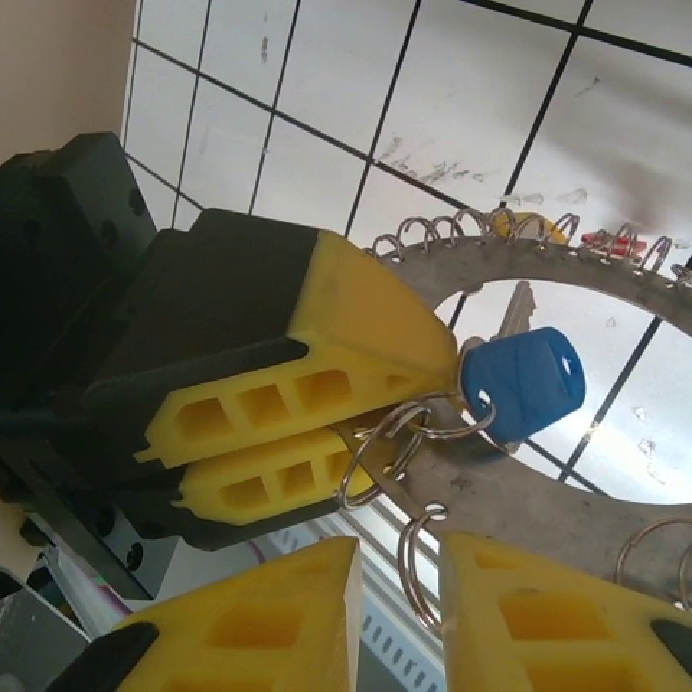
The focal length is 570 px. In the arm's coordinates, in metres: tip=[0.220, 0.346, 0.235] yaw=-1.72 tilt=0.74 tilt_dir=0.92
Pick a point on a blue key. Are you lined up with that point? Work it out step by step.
Blue key: pixel (522, 382)
Going straight down, the gripper lands at: (478, 512)
Offset right in the image ≈ 0.002 m
Offset up in the image ≈ 0.023 m
Image right, in the arm's axes = (cos(yaw), sin(yaw)) = (cos(-1.72), sin(-1.72)) = (-0.149, -0.989)
Image up, in the arm's axes = (-sin(yaw), cos(yaw)) = (0.989, -0.149)
Move = offset right × image right + offset up × image up = 0.002 × (-0.149, -0.989) + 0.023 × (0.989, -0.149) = (0.022, -0.005) m
Goal = tip + move = (0.220, 0.346) + (0.022, -0.005) = (0.242, 0.341) m
Distance to move = √(0.022² + (-0.005)²) = 0.023 m
Lined up (within 0.02 m)? 0.023 ≥ 0.02, so no
